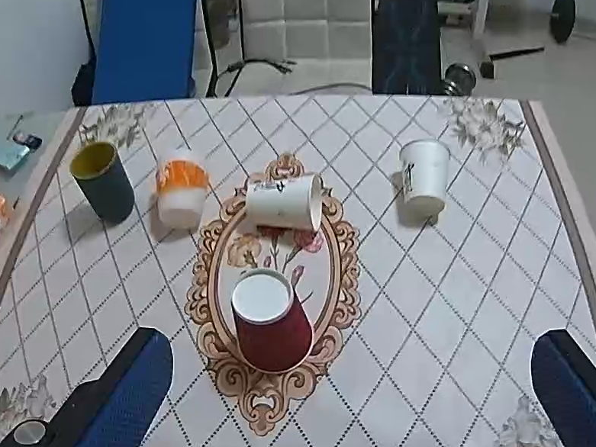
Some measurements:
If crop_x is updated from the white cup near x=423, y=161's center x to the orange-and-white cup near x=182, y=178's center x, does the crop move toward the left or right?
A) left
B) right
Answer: A
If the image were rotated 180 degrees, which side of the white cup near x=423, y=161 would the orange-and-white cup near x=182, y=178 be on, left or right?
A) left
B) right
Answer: B
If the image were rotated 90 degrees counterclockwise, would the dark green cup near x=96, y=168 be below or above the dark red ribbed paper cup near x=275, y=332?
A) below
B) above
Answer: A
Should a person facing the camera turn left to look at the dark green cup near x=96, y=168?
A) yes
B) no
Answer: B
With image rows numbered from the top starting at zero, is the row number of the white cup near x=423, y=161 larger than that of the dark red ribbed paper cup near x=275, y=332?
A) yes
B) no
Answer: B
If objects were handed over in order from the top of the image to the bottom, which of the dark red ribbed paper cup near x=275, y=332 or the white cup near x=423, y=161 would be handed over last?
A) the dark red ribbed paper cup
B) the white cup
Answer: A
